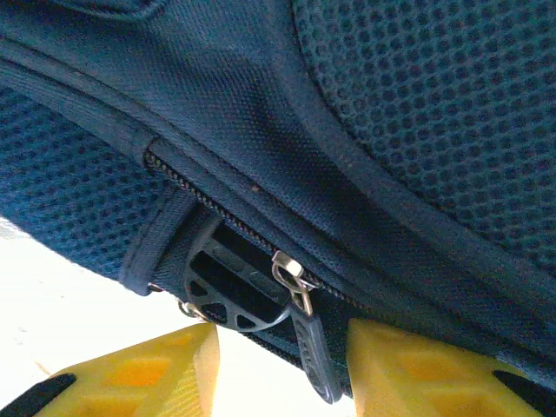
### Is the black plastic buckle near (228, 294) out past 5 cm from the camera? Yes or no?
yes

### Is the surface at (123, 346) out past 10 cm from the camera? Yes or no?
yes

### Is the surface at (193, 205) out past 20 cm from the camera? Yes or no?
no

### Is the surface at (459, 330) out past 12 cm from the camera? Yes or no?
no

### Is the surface at (16, 266) out past 7 cm from the camera? Yes or no?
yes

### Is the surface at (194, 367) out past 17 cm from the camera? Yes or no?
no

### Which one is closer to the lens, the surface at (396, 302) or the surface at (251, 351), in this image?
the surface at (396, 302)

